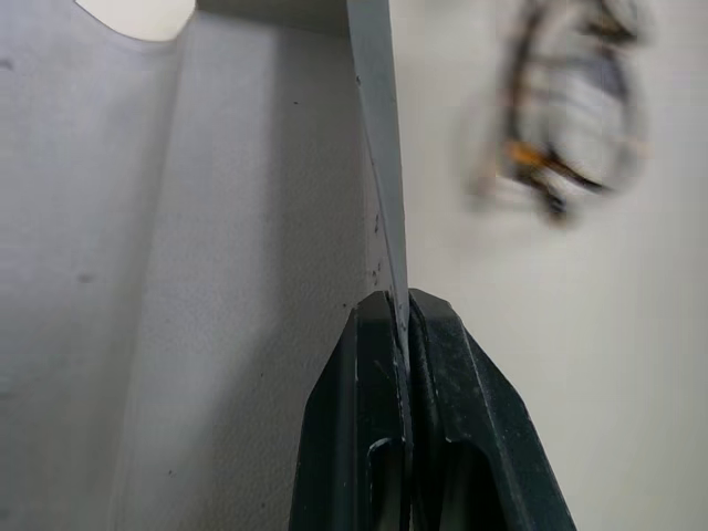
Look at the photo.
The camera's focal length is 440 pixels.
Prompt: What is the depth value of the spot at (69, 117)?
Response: The spot at (69, 117) sits about 122 mm away.

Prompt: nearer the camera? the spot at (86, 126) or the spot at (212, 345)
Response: The spot at (212, 345), I think.

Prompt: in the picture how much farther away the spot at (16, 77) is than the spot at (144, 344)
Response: 26 mm behind.

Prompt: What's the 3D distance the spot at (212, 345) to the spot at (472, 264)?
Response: 73 mm

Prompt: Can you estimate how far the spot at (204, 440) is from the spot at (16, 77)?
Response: 118 mm or so.

